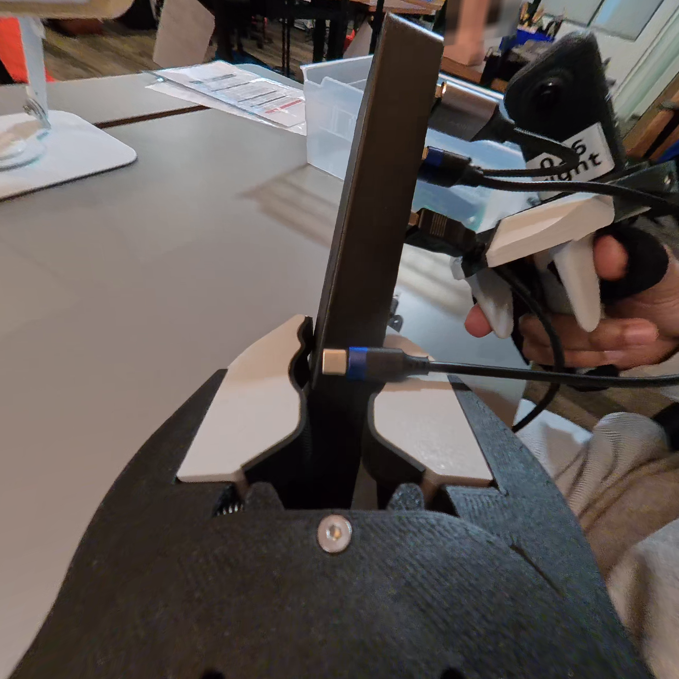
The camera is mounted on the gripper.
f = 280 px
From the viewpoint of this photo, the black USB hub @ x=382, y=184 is 9.1 centimeters away.
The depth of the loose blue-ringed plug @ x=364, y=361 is 8.6 centimeters.
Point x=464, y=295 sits 29.7 centimeters from the camera.
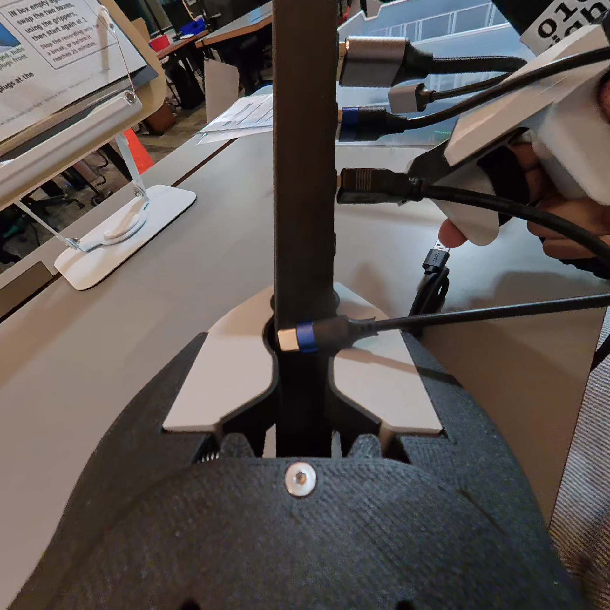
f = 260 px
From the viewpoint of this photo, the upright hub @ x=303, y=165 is 8.2 centimeters away.
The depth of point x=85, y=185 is 313.0 centimeters.
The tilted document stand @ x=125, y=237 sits 39.8 centimeters from the camera.
